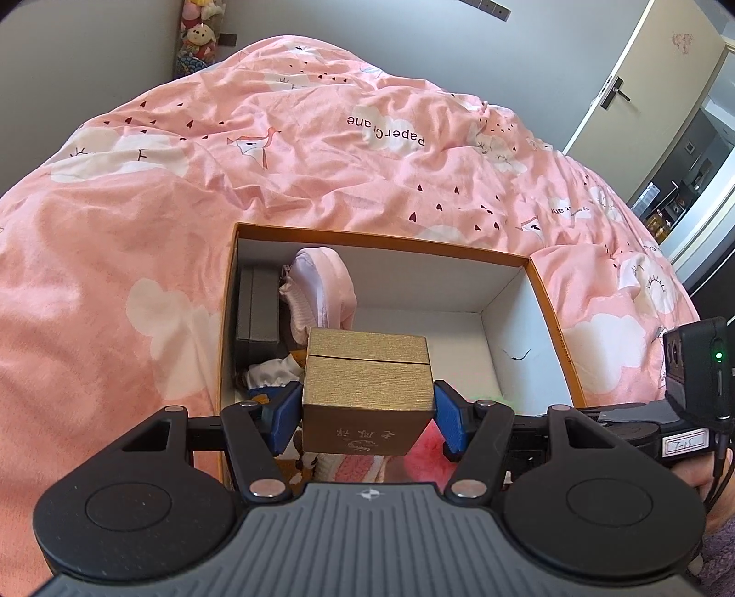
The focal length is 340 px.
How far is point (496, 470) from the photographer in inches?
2.50

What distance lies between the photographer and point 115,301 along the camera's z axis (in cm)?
22.6

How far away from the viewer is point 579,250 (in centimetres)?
55.5

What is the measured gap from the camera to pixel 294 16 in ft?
4.777

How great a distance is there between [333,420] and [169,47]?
2.313 metres

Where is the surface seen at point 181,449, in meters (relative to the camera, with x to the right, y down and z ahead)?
(-0.045, 0.034, 0.068)

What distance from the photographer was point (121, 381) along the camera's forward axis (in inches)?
7.44

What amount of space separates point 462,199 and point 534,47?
1795 mm

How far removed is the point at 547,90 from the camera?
161.6cm

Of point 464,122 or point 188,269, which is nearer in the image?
point 188,269

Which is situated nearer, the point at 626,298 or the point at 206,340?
the point at 206,340

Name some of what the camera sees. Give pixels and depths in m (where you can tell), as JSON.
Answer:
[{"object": "door", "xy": [643, 92]}, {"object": "gold gift box", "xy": [367, 385], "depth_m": 0.136}, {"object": "dark grey case", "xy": [257, 303], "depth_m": 0.268}, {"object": "pink quilt", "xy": [321, 160], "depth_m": 0.515}, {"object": "orange-rimmed cardboard box", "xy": [381, 239], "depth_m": 0.292}]

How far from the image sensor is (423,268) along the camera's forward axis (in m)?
0.336

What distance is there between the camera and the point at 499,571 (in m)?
0.039

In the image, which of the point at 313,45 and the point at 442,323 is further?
the point at 313,45

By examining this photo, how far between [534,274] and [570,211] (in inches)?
22.66

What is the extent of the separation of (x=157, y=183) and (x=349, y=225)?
0.242 metres

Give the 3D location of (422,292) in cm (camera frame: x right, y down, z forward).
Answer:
(6.0, -1.6, 37.2)
